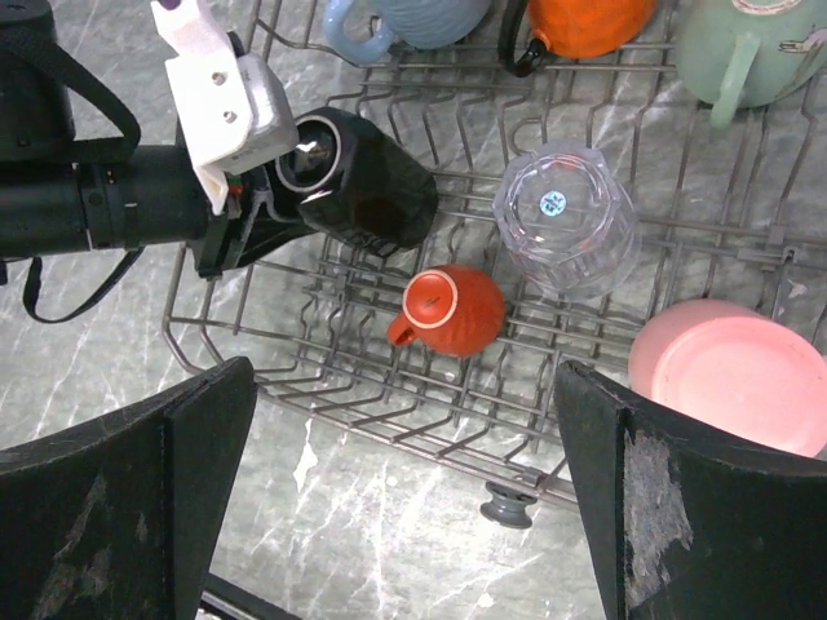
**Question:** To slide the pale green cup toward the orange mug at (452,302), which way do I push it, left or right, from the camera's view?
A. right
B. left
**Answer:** B.

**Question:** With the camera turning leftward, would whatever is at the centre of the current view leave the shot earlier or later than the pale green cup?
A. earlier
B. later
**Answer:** B.

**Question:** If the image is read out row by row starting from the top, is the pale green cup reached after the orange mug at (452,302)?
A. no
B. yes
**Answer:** A.

